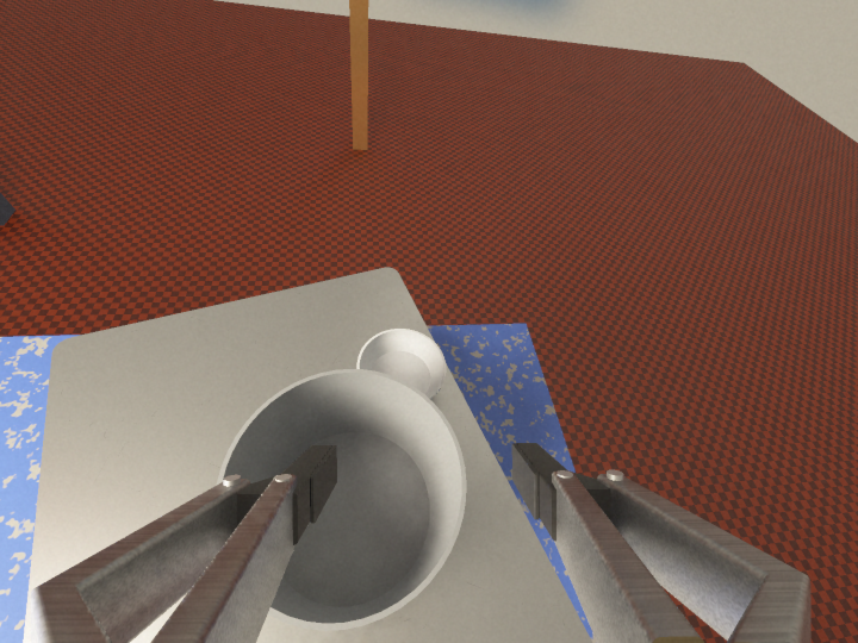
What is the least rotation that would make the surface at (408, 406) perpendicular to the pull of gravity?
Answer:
87°
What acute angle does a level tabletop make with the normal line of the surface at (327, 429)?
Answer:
5°
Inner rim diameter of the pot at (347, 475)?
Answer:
15 centimetres
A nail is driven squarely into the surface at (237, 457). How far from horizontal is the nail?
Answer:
2°
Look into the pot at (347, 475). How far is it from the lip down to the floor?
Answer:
11 centimetres
